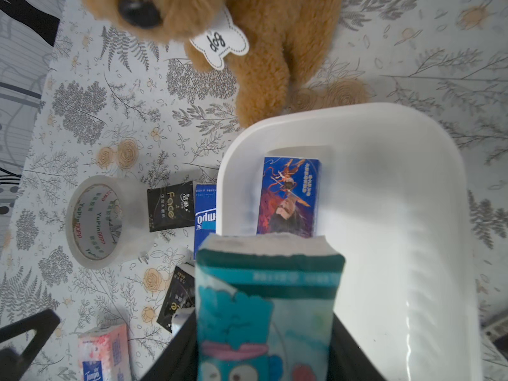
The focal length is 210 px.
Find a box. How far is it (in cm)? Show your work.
Pixel: (289, 187)
Endpoints: (260, 194), (316, 199)
Size in the image = √((316 − 260)² + (199 − 194)²) = 56 px
Real size ≈ 5.0 cm
Depth = focal length × real size / size in the image = 210 × 5.0 / 56 = 18.8 cm
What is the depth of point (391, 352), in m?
0.182
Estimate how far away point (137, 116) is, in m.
0.291
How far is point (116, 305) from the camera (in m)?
0.281
